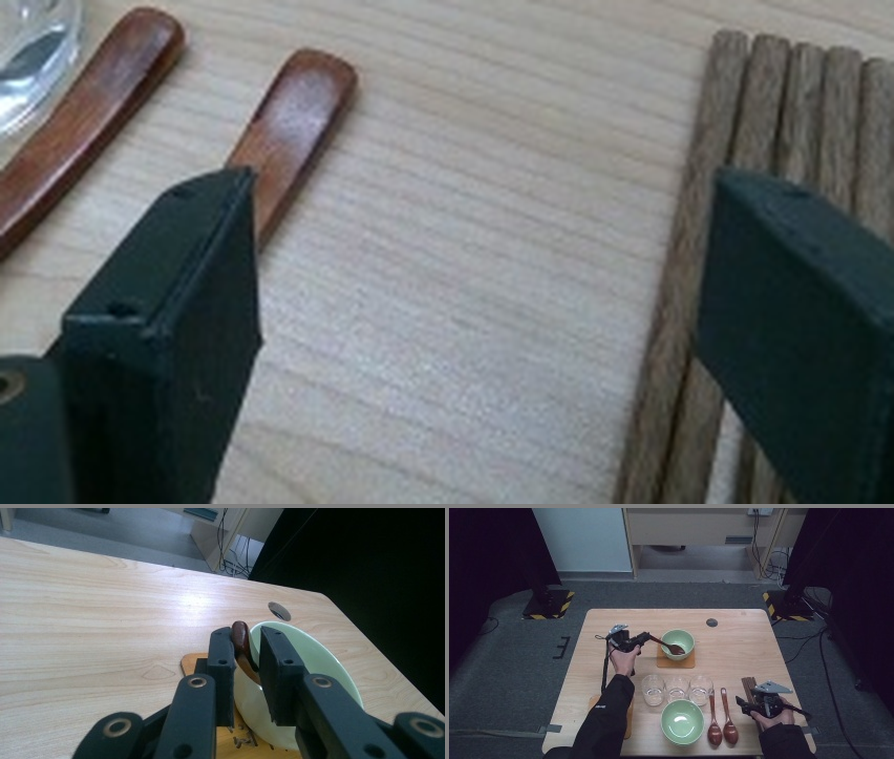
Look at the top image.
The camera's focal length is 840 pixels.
the chopsticks at 830,140 distance from lens (inches): 6.2
the point at 888,275–the chopsticks at 830,140 distance (inches): 3.6
closer to viewer the point at 618,298 vs the point at 195,66: point at 618,298
distance camera to the point at 634,86 (inches): 6.8
more distant of the point at 888,275 / the point at 526,124: point at 526,124
lens-to-point at 772,216 distance (inches): 3.4
